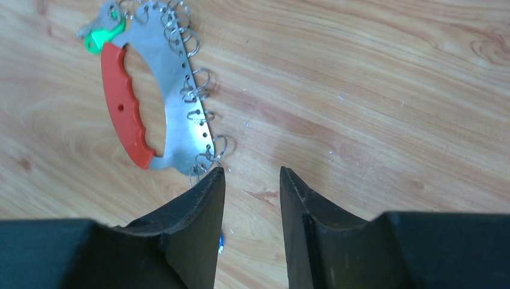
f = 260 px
lateral correction for the green tag near x=102, y=37:
left
the green tag near x=102, y=37 z-depth (centimeters):
23
